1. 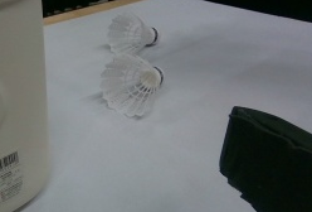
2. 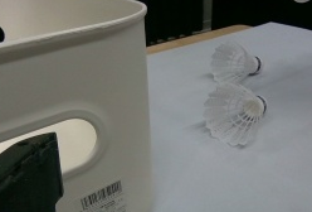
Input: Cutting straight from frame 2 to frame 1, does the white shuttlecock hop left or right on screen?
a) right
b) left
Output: b)
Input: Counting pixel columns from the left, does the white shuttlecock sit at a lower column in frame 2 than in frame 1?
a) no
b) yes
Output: a)
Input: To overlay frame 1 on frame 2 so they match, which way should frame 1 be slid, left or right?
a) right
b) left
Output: a)
